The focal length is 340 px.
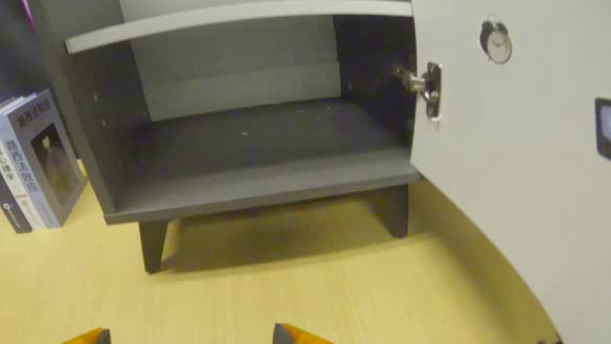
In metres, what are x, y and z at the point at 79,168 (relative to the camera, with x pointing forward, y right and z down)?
(0.573, -0.445, -0.016)

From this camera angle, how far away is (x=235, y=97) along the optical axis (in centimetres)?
57.5

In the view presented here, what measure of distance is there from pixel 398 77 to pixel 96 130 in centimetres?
35.4

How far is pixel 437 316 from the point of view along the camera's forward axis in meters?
0.334

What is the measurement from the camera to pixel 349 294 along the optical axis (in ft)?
1.200

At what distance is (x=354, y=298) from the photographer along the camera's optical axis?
0.361 metres

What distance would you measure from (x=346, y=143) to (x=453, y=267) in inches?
9.00

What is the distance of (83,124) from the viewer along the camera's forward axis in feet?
0.855

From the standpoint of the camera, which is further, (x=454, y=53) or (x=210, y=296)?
(x=210, y=296)

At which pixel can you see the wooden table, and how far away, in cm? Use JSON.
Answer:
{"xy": [247, 284], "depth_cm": 37.8}

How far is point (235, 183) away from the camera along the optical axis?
14.39 inches

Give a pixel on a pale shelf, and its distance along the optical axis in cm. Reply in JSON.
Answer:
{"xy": [238, 14], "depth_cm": 25.6}

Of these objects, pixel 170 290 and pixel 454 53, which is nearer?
pixel 454 53

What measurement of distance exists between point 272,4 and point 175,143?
0.286 metres

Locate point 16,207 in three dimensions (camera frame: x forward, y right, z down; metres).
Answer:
(0.425, -0.486, 0.061)

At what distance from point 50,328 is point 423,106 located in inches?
20.46

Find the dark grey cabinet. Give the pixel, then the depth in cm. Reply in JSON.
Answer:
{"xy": [228, 127], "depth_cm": 51.0}

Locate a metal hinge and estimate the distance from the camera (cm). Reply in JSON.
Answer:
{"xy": [426, 87], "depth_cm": 31.6}

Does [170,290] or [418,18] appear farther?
[170,290]

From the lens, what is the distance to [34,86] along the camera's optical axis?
552 mm

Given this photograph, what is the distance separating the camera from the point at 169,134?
494 millimetres
